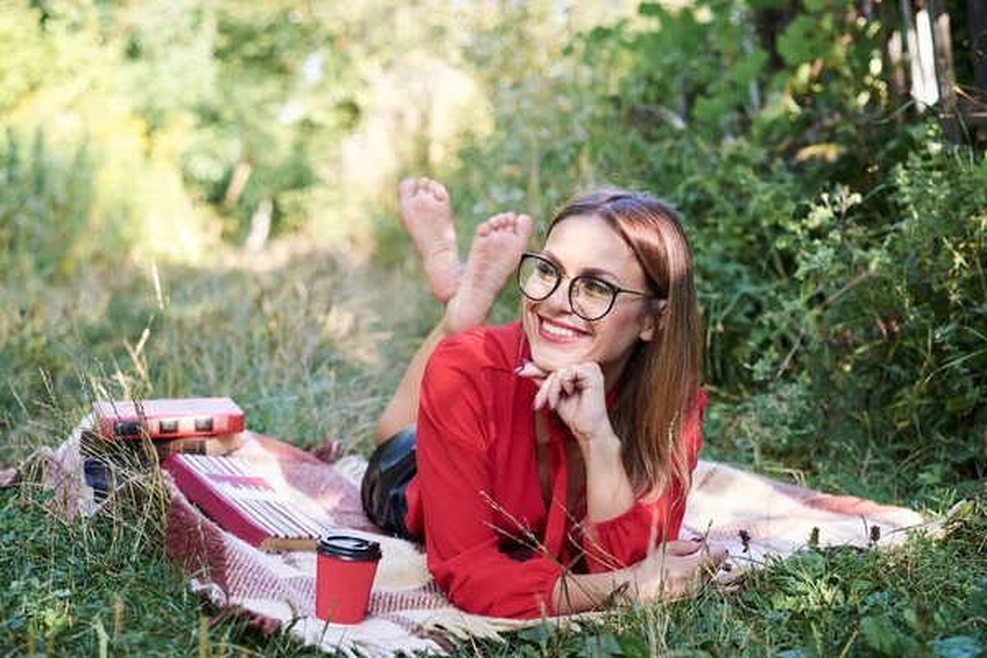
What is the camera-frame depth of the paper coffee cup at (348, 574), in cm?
237.5
